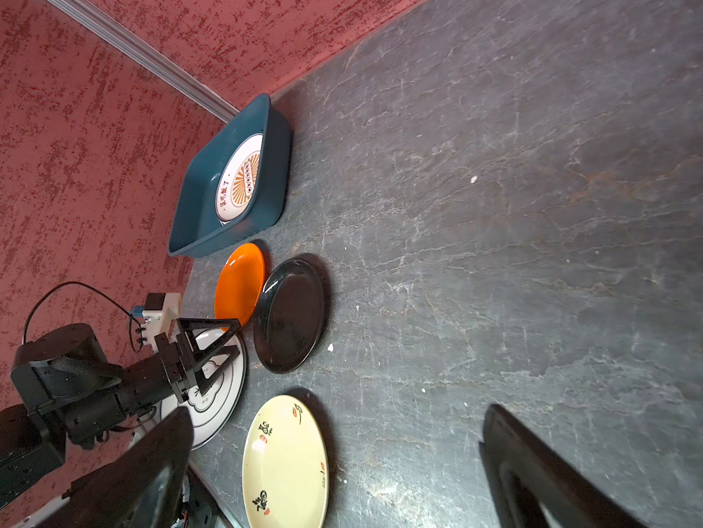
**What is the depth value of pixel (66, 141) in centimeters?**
approximately 56.1 cm

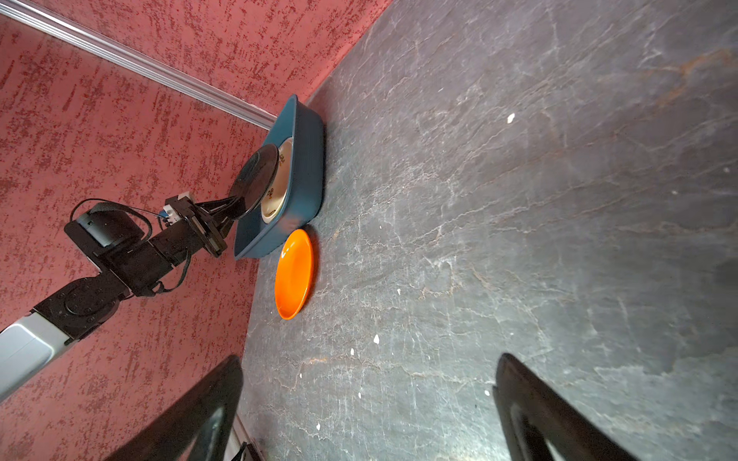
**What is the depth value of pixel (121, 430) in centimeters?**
approximately 54.6 cm

